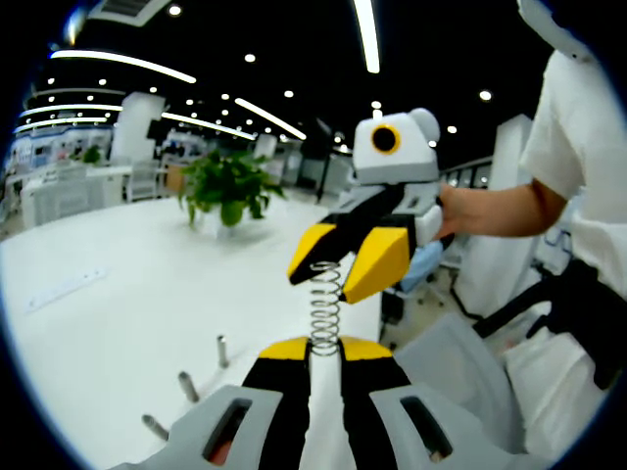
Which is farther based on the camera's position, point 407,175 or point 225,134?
point 225,134

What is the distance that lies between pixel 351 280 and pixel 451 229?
0.20 m

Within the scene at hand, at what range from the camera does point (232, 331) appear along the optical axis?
0.30 meters

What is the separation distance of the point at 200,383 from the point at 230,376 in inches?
1.81

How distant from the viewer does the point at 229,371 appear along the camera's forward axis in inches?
8.96

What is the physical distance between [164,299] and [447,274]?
2.81 meters

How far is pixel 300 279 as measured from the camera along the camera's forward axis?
4.49 inches

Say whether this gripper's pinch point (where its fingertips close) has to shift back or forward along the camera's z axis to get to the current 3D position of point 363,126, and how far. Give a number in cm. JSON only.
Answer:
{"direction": "forward", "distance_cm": 5.4}

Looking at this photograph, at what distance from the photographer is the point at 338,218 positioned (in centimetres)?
14.9

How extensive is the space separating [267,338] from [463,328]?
0.30 meters

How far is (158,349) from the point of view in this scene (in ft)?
0.68

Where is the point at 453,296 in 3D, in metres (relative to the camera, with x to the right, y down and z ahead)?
(1.773, 0.747, 2.299)

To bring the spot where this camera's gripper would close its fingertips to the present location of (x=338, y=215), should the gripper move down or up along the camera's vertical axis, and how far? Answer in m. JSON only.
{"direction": "up", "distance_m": 0.076}

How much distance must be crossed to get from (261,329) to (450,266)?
84.73 inches

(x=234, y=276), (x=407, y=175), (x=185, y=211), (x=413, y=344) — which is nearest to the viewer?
(x=407, y=175)

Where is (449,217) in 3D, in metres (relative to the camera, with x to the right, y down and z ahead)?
(0.147, -0.025, 0.204)

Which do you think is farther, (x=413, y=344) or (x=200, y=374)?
(x=413, y=344)

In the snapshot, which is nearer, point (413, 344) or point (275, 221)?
point (413, 344)

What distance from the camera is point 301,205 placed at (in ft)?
5.33

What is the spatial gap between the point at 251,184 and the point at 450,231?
0.55 m

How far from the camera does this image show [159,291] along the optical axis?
12.59 inches

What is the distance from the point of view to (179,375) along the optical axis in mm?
147

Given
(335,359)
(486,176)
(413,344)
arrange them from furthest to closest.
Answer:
(486,176), (335,359), (413,344)

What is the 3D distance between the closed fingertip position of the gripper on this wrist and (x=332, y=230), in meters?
0.07

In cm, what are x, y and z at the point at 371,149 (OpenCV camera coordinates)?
(4.7, -8.2, 17.3)

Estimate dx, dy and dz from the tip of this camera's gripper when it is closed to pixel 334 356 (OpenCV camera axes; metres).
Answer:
(0.021, 0.135, 0.191)

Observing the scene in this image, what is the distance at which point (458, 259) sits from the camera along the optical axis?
192.1cm
